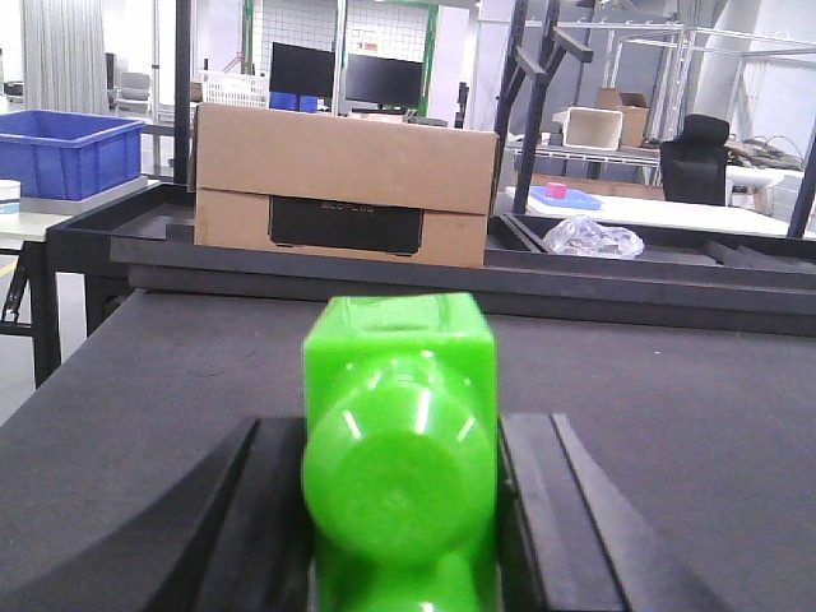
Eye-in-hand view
Input: camera to the cardboard box at (313, 184) distance pls
Output: 954 millimetres
Input: The cardboard box at (313, 184) length?
Output: 441 millimetres
Input: width of the cardboard box at (313, 184)?
Output: 207 millimetres
Input: Please identify which of the plastic bag and the blue bin at (66, 156) is nearest the camera.
Output: The blue bin
